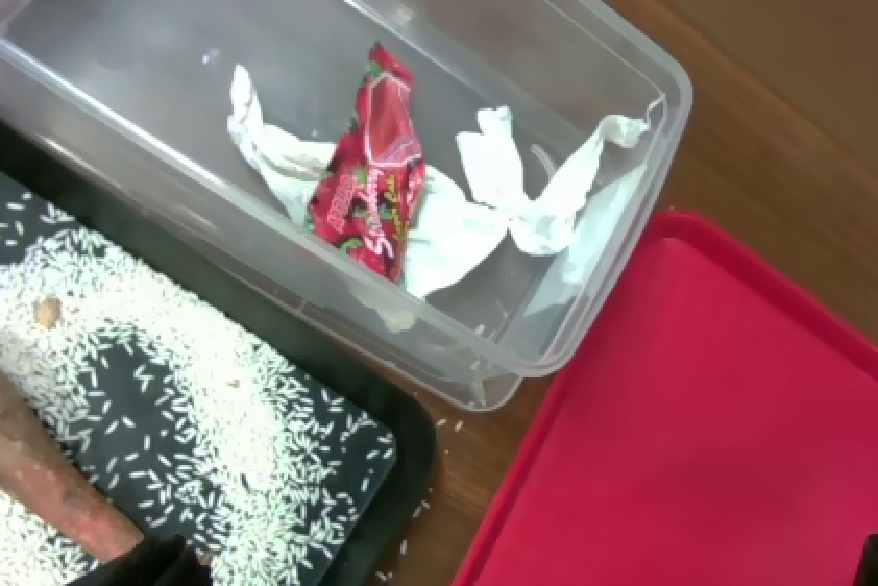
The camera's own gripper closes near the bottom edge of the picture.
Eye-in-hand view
For the fingertips to be even with the red wrapper at (370, 163), the arm must advance 0.277 m.
Relative to the gripper, the red wrapper at (370, 163) is on the left.
Measured from the fingertips, the black tray at (363, 445) is 0.254 m away.
